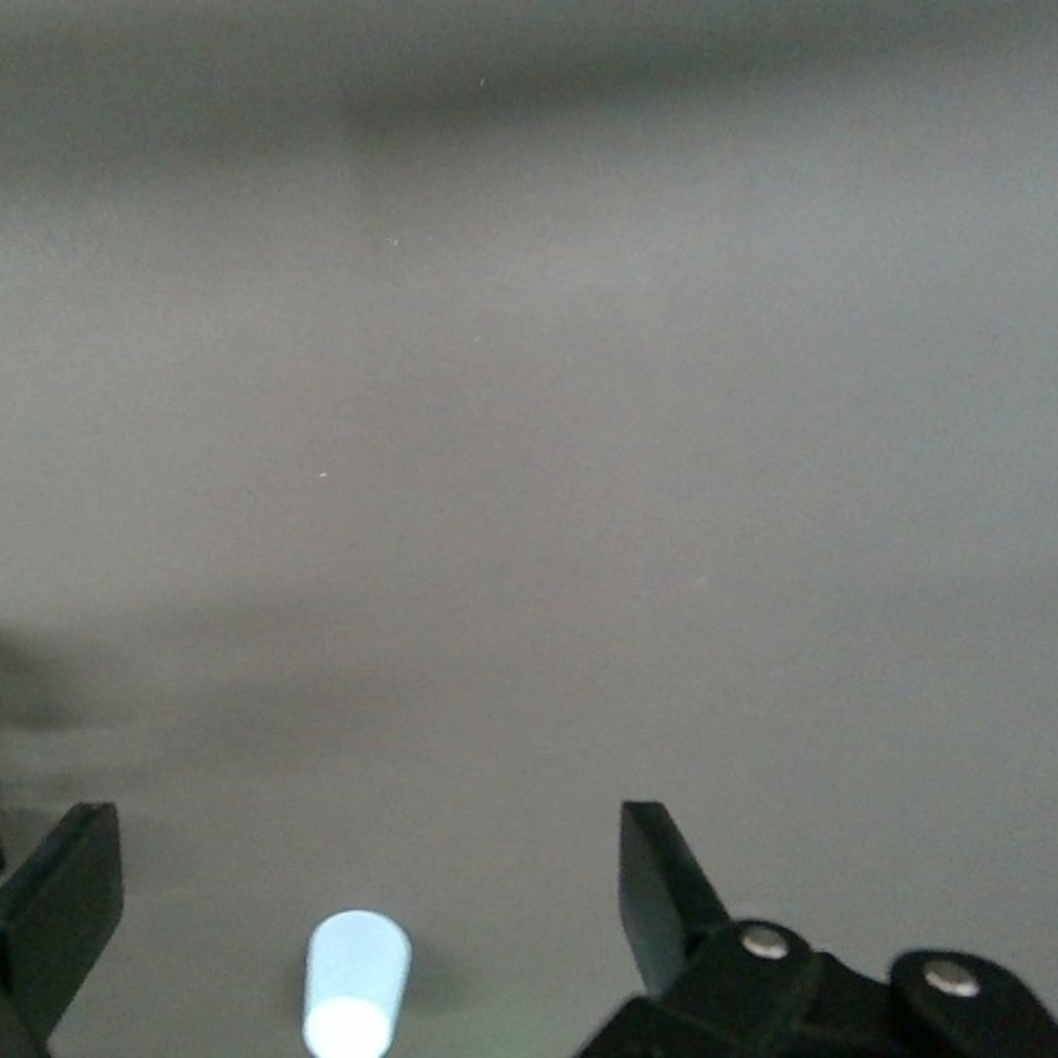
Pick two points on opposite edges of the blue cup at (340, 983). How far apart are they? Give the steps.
Physical size ≈ 7.1 cm
Opposite edges: (304, 981), (403, 988)
Size in pixels = √((403 − 304)² + (988 − 981)²) = 99 px
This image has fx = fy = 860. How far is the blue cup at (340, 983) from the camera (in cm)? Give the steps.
Distance = focal length × physical size ÷ size in pixels = 860 × 7.1 ÷ 99 = 61.7 cm
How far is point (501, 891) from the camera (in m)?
0.647
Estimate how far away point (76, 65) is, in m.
0.530
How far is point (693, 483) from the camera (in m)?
0.576
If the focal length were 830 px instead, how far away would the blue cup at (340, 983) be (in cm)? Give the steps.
Distance = focal length × physical size ÷ size in pixels = 830 × 7.1 ÷ 99 = 59.5 cm
